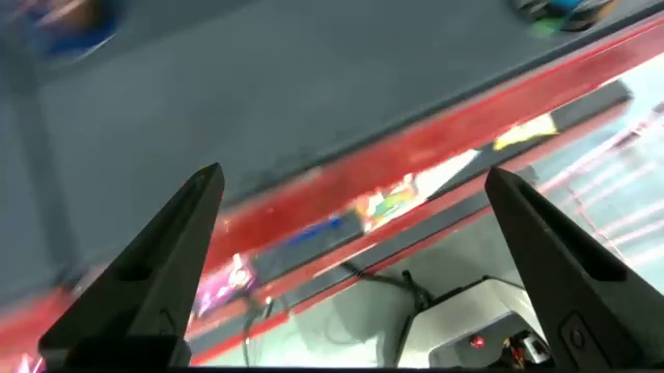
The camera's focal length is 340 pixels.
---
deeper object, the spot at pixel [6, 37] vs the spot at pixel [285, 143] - The spot at pixel [6, 37].
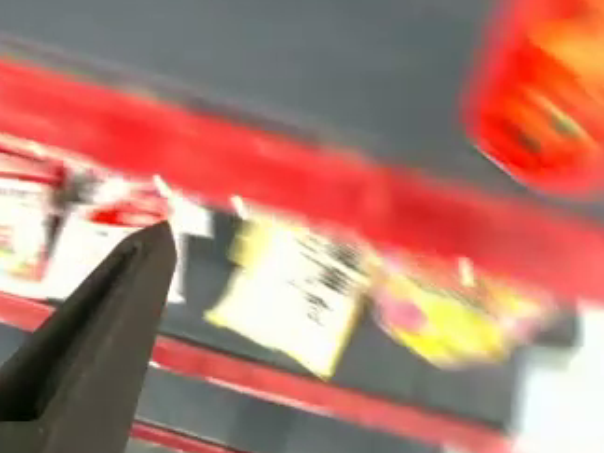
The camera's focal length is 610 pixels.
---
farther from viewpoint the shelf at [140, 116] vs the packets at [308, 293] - The packets.
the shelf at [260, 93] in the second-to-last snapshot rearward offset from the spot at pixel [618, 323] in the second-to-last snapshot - 15.6 centimetres.
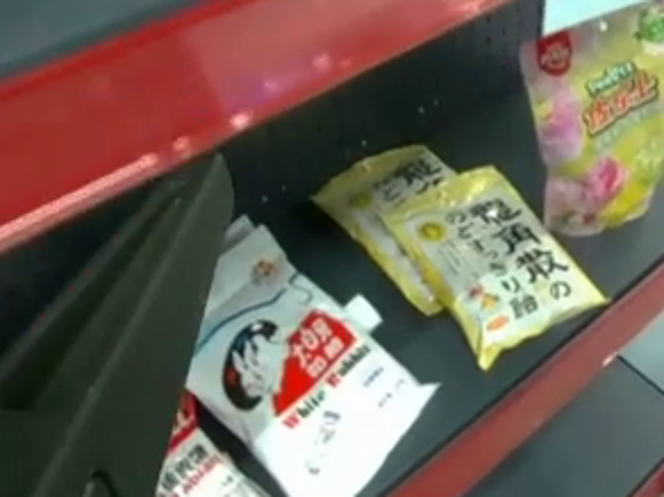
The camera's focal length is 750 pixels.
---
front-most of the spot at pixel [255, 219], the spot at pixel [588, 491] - The spot at pixel [255, 219].
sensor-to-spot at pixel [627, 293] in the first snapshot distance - 7.3 centimetres.
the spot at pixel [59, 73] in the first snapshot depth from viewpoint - 23.3 centimetres.
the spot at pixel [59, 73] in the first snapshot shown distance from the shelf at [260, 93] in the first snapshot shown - 14.5 centimetres.
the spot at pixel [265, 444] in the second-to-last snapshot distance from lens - 97.3 centimetres.
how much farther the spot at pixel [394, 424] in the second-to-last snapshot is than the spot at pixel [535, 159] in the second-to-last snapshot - 39.8 centimetres.
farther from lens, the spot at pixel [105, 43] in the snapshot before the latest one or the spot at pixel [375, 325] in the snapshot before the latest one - The spot at pixel [375, 325] in the snapshot before the latest one.
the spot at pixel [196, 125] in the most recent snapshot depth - 24.9 centimetres.
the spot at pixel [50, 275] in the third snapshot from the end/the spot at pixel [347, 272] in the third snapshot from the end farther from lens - The spot at pixel [347, 272] in the third snapshot from the end.
